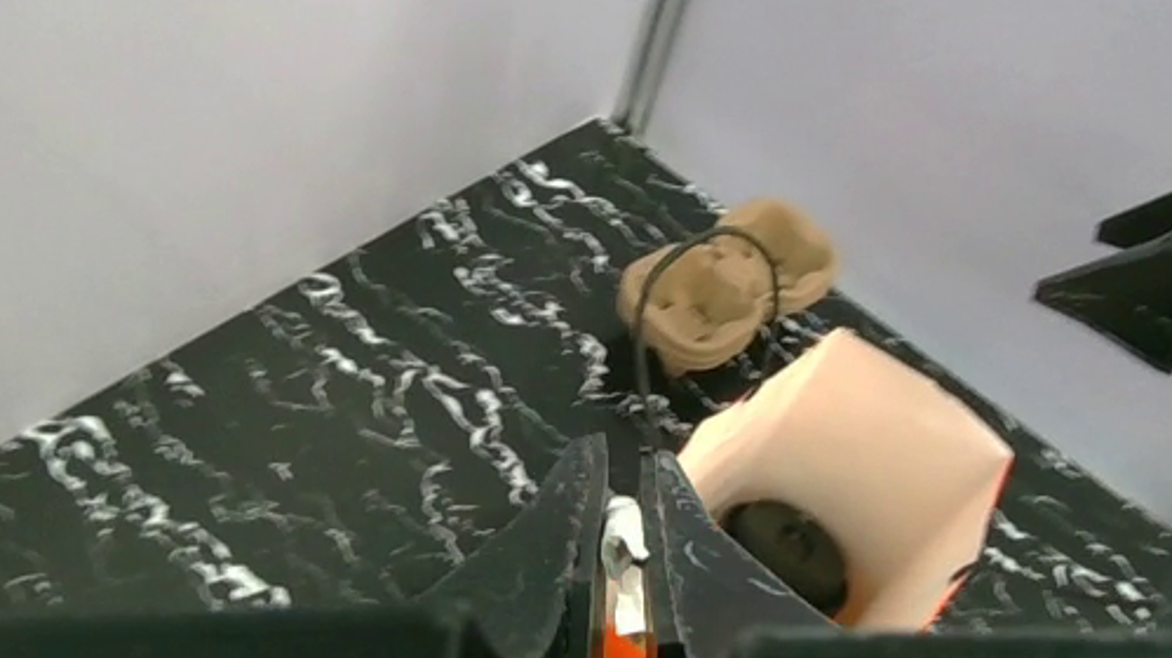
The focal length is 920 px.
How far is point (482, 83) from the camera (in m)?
0.781
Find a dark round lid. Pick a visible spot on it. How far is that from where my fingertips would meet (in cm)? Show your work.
Where the fingertips would meet: pixel (630, 468), depth: about 14.9 cm
Dark round lid: pixel (787, 548), depth: about 53.9 cm
Forward = object depth - fingertip depth = 53.9 - 14.9 = 39.0 cm
Right of the fingertips: about 8.8 cm
Down from the fingertips: about 9.8 cm
Distance = sqrt(forward^2 + right^2 + down^2) = sqrt(39.0^2 + 8.8^2 + 9.8^2) = 41.2 cm
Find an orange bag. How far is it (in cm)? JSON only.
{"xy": [898, 459], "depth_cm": 50.4}
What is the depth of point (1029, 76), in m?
0.757
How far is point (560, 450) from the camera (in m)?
0.708
